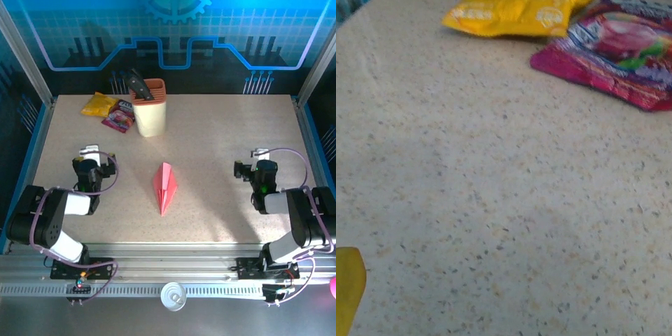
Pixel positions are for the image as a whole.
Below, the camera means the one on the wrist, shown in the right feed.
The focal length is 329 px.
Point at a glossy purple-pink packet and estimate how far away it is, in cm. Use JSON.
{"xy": [627, 51], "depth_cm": 27.7}
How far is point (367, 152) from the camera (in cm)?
24.3
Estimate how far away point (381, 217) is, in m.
0.203
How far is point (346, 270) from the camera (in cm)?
8.6
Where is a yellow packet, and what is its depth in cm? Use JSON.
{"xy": [517, 5], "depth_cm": 31.5}
